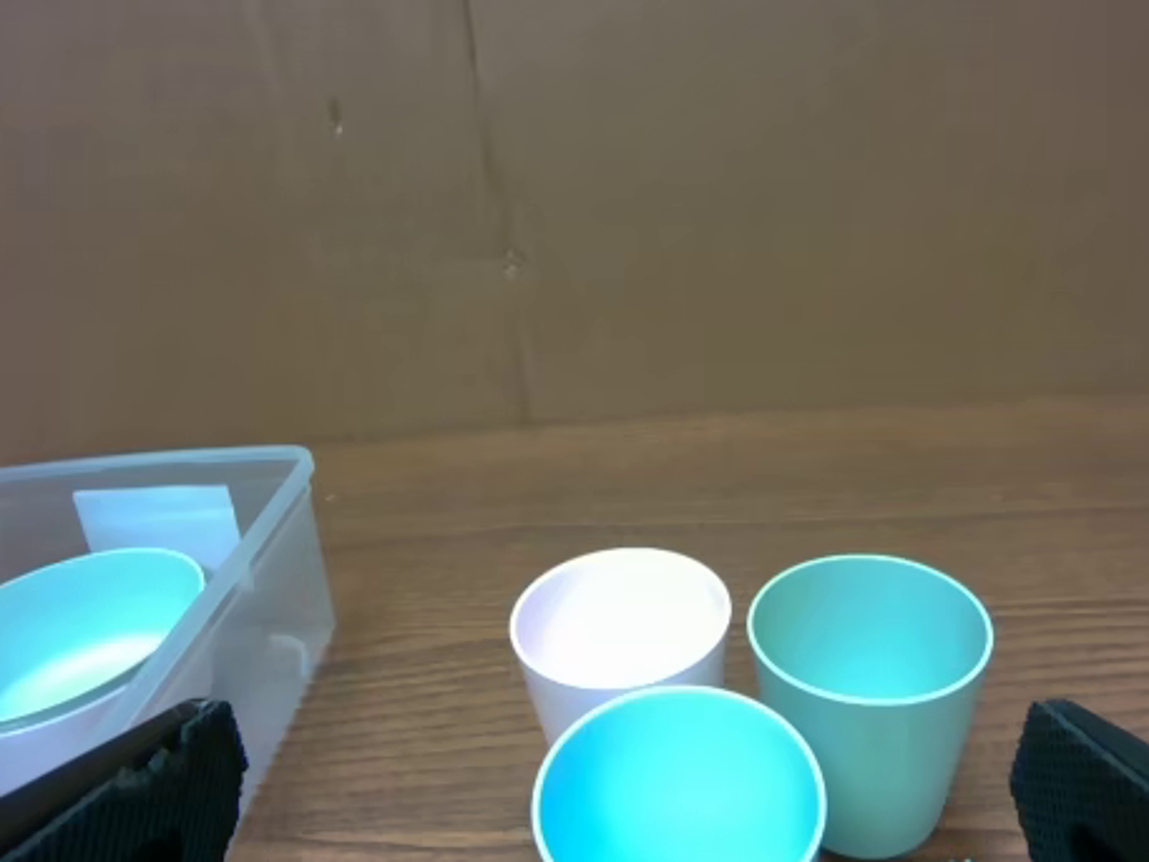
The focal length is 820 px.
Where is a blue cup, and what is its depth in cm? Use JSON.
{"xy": [682, 782], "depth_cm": 25.2}
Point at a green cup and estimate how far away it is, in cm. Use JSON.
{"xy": [866, 627], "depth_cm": 30.6}
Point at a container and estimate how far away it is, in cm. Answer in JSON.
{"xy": [212, 503], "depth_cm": 40.3}
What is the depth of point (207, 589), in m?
0.295
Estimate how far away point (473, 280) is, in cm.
59.2
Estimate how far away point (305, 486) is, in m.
0.368
